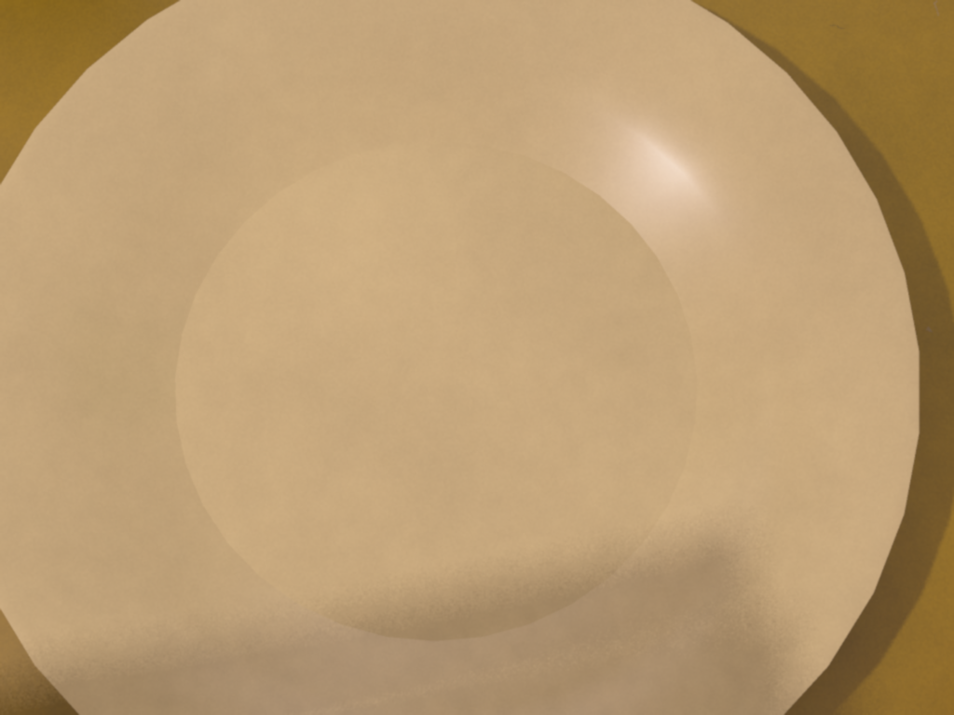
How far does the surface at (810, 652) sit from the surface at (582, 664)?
4.6 centimetres

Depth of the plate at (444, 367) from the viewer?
33.5 centimetres

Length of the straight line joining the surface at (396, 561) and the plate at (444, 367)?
4.4 centimetres

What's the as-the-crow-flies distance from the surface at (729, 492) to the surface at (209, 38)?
15.2 centimetres

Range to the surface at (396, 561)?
32.2 centimetres

